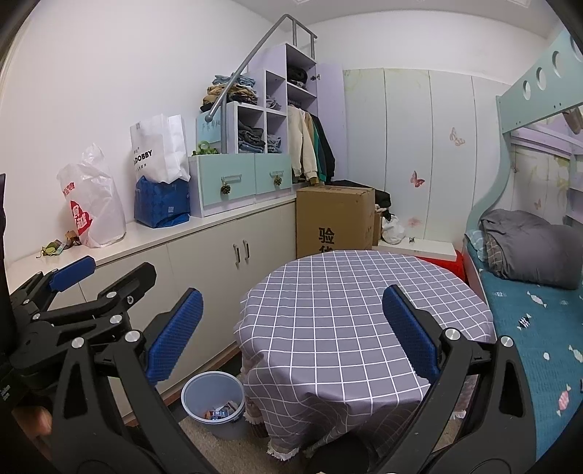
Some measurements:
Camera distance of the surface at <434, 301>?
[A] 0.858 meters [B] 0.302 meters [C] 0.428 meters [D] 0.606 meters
[C]
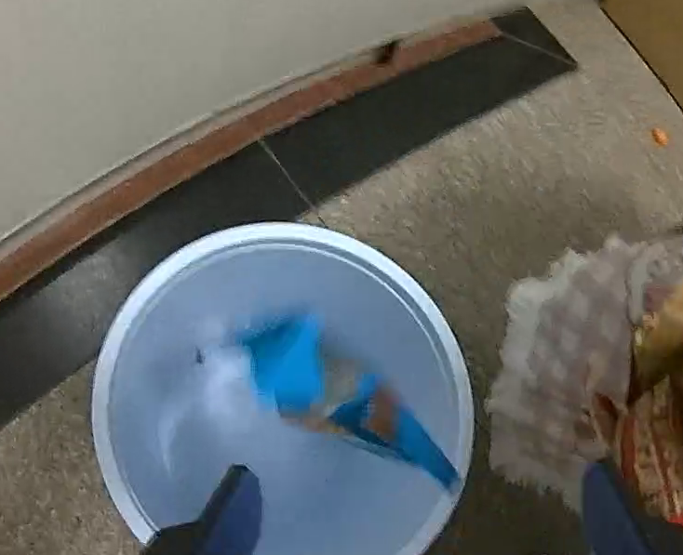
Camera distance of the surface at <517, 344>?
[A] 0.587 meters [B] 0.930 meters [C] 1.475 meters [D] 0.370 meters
[D]
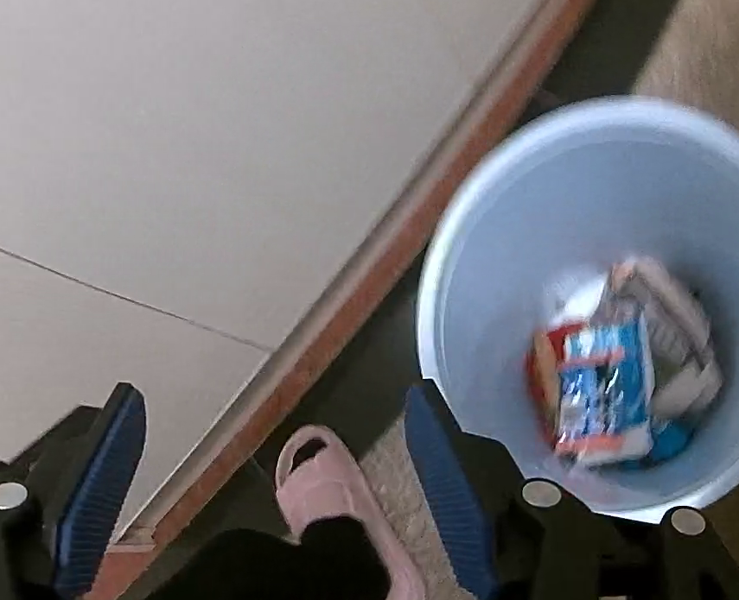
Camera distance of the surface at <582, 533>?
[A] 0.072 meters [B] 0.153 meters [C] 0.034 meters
[A]
